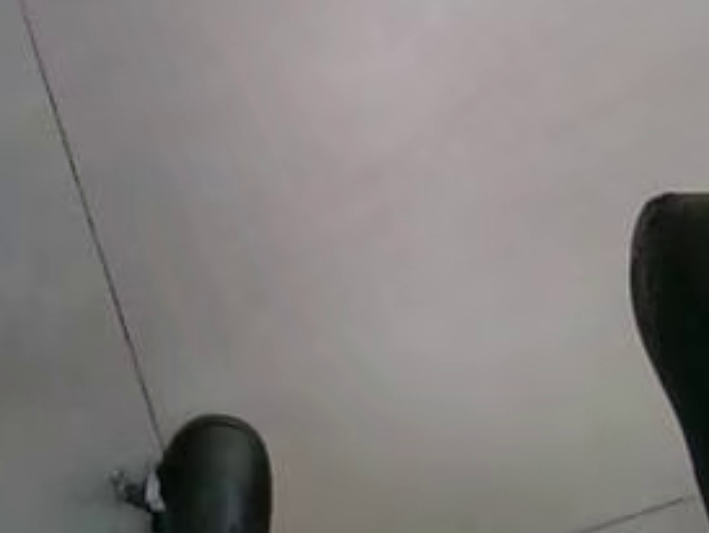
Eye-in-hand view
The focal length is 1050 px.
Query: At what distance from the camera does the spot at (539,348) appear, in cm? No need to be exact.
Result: 65cm
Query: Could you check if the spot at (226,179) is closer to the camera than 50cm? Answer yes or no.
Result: no
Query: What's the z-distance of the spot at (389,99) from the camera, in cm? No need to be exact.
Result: 63cm
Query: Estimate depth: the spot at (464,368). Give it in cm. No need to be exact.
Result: 65cm
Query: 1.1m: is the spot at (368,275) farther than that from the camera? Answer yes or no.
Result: no
